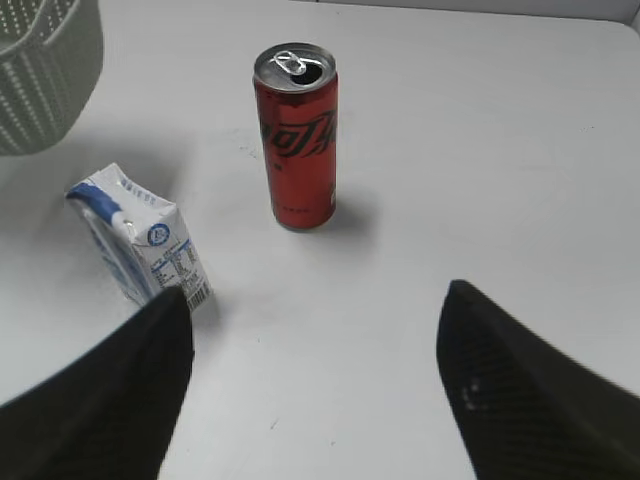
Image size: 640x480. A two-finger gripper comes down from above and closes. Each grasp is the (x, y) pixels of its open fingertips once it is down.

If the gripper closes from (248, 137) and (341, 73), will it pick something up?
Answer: Yes

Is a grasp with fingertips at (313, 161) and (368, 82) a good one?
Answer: No

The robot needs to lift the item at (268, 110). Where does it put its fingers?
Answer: [[240, 107], [352, 100]]

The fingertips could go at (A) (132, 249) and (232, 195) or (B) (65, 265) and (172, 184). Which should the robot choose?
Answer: B

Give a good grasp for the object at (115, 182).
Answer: [[82, 265], [175, 198]]

